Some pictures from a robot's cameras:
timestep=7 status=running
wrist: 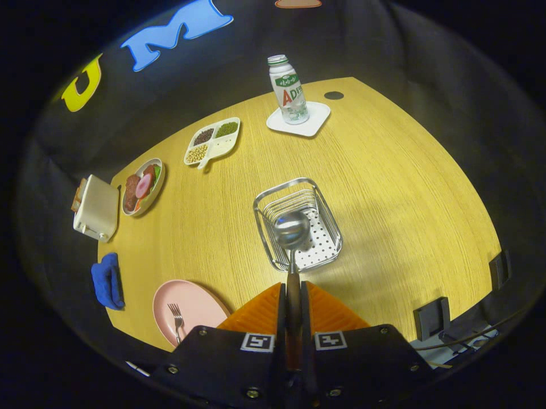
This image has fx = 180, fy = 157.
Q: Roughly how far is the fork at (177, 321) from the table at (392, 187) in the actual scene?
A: 49.1 cm
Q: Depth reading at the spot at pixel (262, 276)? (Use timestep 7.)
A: 25.7 cm
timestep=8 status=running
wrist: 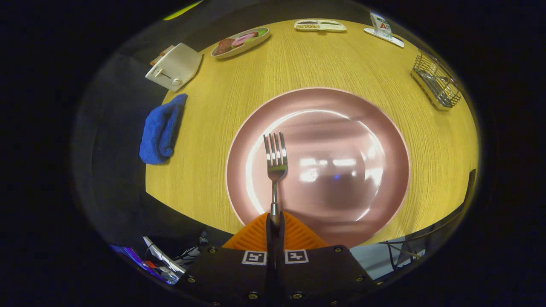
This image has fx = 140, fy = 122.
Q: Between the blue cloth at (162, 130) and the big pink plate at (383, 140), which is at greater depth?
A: the blue cloth
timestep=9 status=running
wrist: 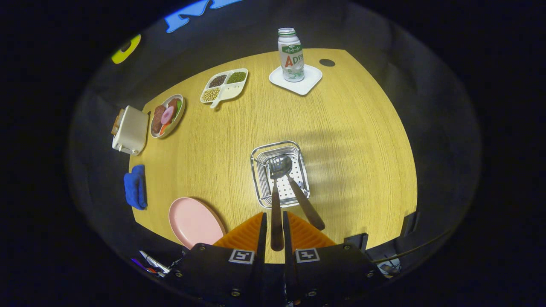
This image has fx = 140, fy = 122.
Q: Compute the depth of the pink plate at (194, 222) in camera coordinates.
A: 28.5 cm
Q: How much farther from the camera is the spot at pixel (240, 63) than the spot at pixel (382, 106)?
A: 13.5 cm
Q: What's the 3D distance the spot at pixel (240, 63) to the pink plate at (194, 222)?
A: 64.3 cm
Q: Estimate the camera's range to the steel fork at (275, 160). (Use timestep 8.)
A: 16.3 cm
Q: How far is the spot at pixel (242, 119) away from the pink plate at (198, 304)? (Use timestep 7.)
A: 51.0 cm
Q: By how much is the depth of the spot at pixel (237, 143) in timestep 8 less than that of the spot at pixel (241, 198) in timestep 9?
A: 11.8 cm
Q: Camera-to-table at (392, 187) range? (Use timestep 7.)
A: 24.9 cm
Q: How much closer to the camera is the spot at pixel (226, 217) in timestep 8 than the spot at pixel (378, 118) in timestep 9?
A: 8.4 cm
